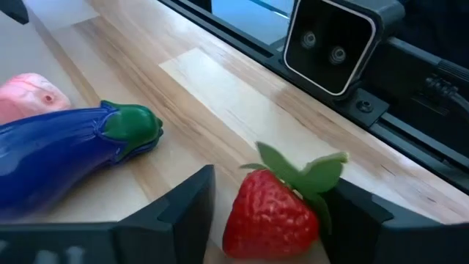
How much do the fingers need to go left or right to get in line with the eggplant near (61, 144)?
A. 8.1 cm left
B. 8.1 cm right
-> A
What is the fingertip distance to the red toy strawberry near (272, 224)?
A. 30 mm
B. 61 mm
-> A
